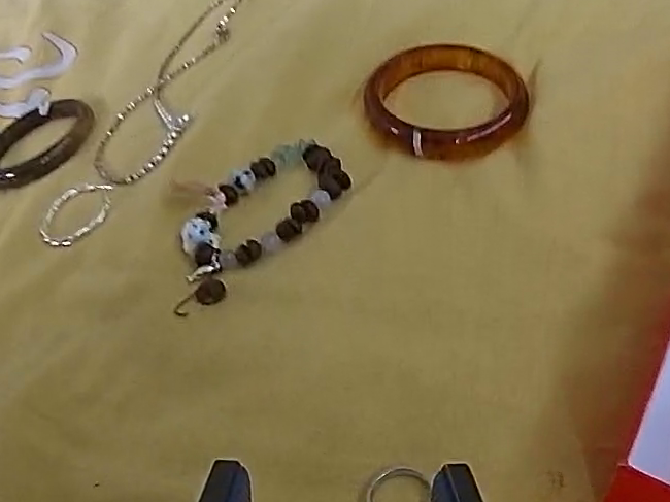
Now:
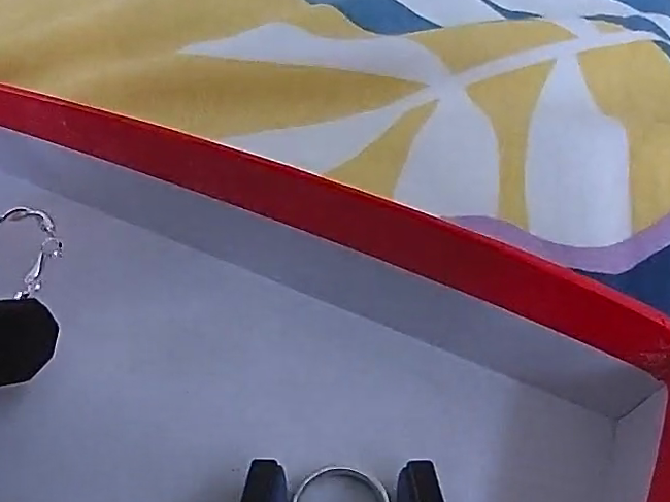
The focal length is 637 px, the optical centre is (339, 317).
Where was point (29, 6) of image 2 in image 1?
[664, 4]
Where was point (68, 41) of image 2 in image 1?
out of view
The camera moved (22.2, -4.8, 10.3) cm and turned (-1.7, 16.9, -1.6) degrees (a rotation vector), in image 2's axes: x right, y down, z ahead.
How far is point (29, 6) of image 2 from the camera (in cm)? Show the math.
Same point in image 1: (664, 4)
Lens distortion: too large to triangulate
Estimated depth ≈ 21.8 cm
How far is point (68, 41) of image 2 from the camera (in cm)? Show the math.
Same point in image 1: out of view, so can't triangulate
Estimated depth ≈ 19.9 cm
